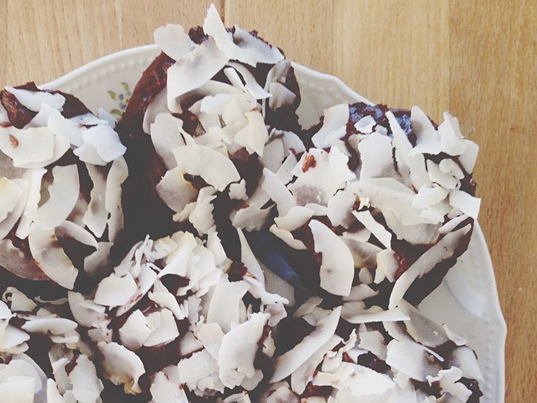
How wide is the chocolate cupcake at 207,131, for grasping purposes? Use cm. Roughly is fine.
~8 centimetres
